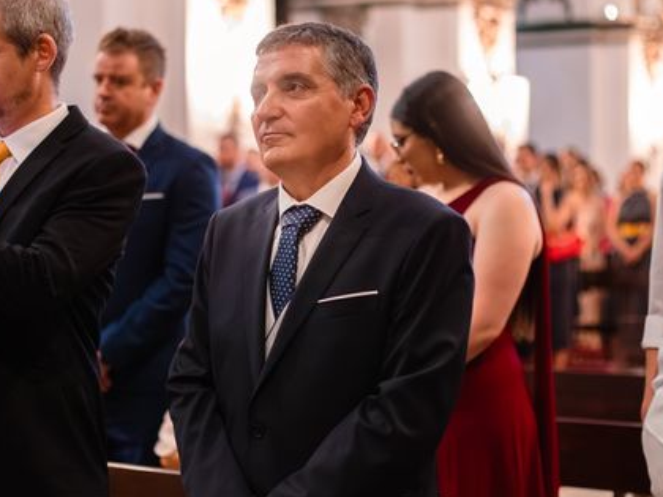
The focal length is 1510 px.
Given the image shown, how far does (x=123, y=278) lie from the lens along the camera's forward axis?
183 inches

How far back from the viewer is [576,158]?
13.1 m

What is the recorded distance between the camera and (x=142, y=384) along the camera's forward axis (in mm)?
4652

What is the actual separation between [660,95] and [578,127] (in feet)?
6.10

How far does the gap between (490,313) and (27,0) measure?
64.0 inches

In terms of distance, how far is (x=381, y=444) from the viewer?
98.1 inches

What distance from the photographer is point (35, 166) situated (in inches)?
117

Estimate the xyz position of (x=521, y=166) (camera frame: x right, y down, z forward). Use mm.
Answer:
(1720, -743, 13714)

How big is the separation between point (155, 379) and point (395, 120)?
45.5 inches

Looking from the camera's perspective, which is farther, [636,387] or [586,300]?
[586,300]

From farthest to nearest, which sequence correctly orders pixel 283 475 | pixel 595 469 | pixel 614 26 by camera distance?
pixel 614 26 > pixel 595 469 > pixel 283 475

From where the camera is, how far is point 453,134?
4.14 m

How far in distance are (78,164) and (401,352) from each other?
0.81 meters

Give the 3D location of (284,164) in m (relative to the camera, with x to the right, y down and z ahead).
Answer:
(-0.08, -0.15, 2.67)

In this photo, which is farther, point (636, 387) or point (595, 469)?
point (636, 387)

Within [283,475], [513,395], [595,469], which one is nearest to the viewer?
[283,475]

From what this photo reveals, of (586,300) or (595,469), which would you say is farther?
(586,300)

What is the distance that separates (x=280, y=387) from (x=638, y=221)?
1103cm

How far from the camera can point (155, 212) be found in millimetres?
4644

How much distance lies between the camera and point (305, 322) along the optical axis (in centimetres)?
261

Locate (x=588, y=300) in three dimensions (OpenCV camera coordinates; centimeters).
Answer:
(248, 50, 1471)

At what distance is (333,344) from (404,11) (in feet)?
43.6

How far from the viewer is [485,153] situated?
415 cm
